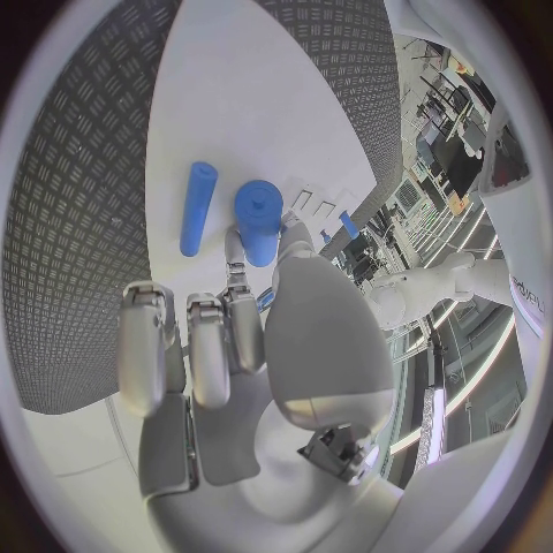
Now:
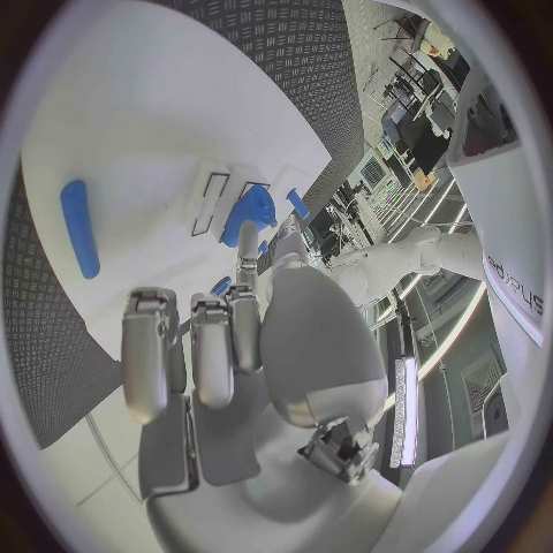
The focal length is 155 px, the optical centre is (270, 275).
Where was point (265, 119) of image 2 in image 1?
[339, 149]
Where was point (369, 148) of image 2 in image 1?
[404, 170]
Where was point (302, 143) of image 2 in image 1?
[358, 170]
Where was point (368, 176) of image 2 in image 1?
[402, 199]
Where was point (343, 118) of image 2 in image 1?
[390, 147]
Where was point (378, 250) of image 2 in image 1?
[416, 274]
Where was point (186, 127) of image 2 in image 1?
[289, 146]
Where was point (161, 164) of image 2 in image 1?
[266, 171]
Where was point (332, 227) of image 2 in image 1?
[366, 250]
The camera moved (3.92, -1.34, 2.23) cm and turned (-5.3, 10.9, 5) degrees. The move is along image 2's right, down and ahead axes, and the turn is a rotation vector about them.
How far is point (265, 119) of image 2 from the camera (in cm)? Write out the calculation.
In image 1: (339, 149)
Lens distortion: too large to triangulate
Depth by eye: about 10.4 cm
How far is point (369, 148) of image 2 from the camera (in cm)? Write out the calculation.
In image 1: (404, 170)
Lens distortion: too large to triangulate
Depth by eye: about 201.1 cm
